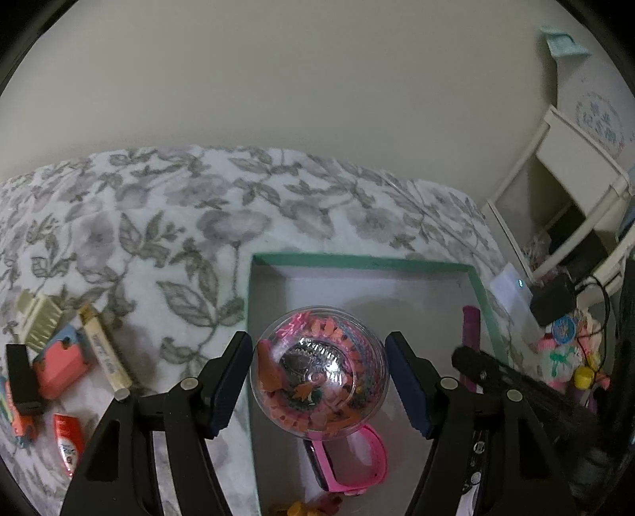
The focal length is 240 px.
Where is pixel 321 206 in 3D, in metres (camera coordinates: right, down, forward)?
(0.006, -0.073, 0.262)

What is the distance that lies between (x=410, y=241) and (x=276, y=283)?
0.536 ft

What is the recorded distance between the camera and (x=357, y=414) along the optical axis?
0.105 m

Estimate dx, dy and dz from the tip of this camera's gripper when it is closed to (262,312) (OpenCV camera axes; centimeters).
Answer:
(-4.0, -0.5, 4.8)

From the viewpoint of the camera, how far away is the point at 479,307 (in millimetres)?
214

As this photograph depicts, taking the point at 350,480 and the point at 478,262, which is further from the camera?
the point at 478,262

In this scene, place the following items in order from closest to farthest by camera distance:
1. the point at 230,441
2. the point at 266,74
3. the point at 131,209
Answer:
the point at 230,441, the point at 131,209, the point at 266,74

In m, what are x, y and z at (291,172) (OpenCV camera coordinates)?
(-0.032, -0.125, 0.286)

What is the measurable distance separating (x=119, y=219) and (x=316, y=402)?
0.814ft

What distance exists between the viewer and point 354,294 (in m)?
0.206

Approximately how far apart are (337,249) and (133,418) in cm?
21.0

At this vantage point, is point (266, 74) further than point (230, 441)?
Yes

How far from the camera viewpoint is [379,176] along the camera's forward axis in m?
0.331

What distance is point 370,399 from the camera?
10.7 cm

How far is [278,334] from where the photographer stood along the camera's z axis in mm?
112

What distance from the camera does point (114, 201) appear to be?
0.203 m

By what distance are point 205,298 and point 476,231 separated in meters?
0.385

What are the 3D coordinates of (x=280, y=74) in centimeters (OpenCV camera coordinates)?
(-4.6, -25.7, 23.8)

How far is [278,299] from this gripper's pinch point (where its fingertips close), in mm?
65

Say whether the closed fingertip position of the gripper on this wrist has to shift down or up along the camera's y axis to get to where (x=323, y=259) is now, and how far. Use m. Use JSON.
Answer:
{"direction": "up", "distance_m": 0.045}

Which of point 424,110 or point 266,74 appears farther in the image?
point 424,110

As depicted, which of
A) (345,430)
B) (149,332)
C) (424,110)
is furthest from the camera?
(424,110)

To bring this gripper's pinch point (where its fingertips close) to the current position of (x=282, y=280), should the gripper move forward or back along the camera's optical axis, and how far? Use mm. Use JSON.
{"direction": "forward", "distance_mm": 66}

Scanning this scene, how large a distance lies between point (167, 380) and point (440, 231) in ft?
1.117

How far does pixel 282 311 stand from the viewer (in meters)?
0.182

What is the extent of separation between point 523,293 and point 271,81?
43.2cm

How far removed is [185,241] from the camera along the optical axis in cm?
19.7
